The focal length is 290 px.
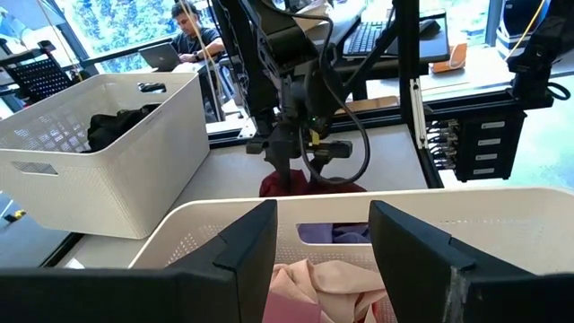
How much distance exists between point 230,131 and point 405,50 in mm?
511

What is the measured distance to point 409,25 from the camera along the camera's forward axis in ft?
1.804

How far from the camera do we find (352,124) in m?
0.721

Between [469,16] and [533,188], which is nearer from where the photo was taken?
[533,188]

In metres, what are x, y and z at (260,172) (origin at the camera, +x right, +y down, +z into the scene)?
(-0.067, 0.019, 0.672)

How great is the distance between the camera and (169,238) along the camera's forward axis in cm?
24.7

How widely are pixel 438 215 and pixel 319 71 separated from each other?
248 millimetres

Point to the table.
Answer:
[231, 172]

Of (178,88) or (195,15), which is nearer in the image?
(178,88)

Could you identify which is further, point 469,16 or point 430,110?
point 469,16

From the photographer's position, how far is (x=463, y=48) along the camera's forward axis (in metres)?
2.734

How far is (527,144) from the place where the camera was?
5.705 ft

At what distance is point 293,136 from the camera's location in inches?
16.67

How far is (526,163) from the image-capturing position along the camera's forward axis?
1.624 m

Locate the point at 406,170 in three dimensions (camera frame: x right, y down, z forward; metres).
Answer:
(0.225, 0.013, 0.557)

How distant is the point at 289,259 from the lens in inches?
10.52

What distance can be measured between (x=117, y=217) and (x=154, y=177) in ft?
0.315

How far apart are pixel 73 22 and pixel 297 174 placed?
394.0cm
